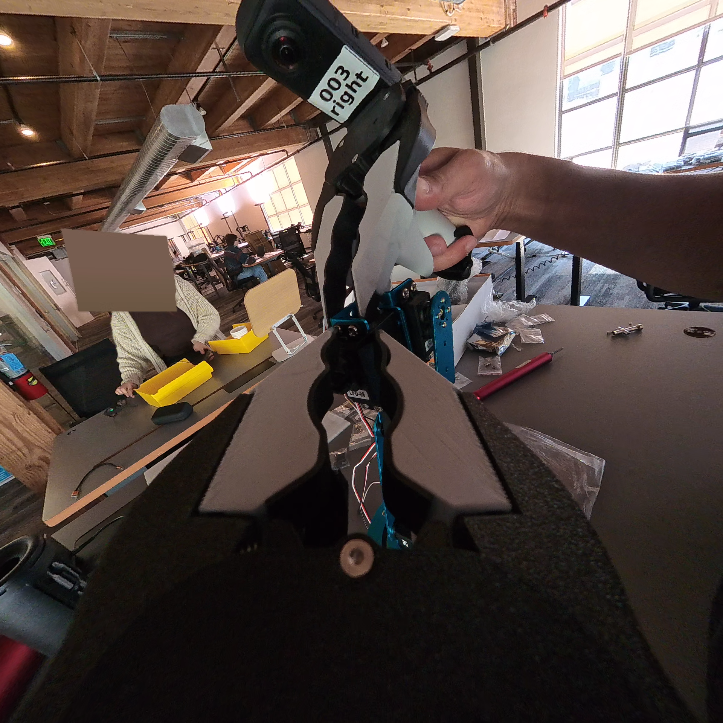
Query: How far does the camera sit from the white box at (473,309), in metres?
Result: About 0.65 metres
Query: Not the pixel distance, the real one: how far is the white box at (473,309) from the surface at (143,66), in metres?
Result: About 5.57 metres
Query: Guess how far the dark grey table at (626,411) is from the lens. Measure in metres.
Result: About 0.41 metres
